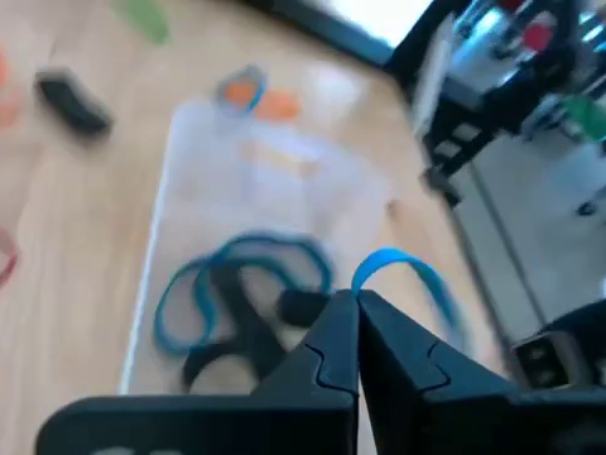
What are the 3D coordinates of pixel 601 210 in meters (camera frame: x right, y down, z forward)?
(2.472, -0.141, 3.285)

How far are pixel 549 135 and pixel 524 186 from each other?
133.7 cm

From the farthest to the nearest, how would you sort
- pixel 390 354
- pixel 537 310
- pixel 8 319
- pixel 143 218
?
pixel 537 310, pixel 143 218, pixel 8 319, pixel 390 354

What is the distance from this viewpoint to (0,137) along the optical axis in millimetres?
245

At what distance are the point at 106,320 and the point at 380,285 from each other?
20.4 centimetres

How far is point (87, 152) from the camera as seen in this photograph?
0.27 m

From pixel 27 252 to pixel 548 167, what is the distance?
12.981 feet

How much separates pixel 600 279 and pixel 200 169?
3.21 m

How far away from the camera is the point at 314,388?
5.8 centimetres

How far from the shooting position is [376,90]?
0.54 metres

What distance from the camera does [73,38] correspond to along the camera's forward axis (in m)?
0.32

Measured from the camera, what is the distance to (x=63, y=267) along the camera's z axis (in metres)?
0.22

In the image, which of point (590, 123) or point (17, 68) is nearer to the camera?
point (17, 68)

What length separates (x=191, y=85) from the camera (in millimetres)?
358

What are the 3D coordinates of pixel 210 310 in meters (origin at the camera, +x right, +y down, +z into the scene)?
(-0.056, 0.050, 0.247)

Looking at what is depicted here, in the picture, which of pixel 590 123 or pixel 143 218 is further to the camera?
pixel 590 123

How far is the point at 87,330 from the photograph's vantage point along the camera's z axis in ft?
0.68

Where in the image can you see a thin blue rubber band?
(404, 273)
